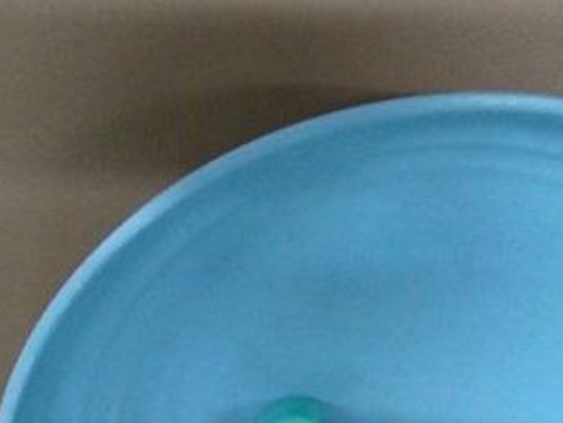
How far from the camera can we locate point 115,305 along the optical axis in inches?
6.56

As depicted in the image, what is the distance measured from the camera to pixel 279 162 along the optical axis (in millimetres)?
151

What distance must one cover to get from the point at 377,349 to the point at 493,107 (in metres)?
0.06

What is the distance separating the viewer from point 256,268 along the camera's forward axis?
0.17 m

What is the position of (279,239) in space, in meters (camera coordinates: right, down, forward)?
(0.000, 0.006, 0.170)

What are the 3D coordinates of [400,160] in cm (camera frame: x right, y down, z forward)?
(2.3, -1.0, 16.2)

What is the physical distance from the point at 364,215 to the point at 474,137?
0.090 ft

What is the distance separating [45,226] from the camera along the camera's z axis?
176 millimetres

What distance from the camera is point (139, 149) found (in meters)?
0.17

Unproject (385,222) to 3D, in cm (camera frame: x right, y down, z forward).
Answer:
(2.1, 0.2, 16.9)

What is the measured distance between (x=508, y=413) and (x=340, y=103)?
81 mm

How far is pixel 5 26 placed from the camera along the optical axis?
0.16 metres

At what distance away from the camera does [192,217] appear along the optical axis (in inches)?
6.23

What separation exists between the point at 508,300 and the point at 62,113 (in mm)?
100

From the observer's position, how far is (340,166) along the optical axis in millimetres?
161

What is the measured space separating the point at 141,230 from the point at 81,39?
0.136 feet

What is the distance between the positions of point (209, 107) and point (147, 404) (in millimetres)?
67

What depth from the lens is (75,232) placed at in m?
0.18
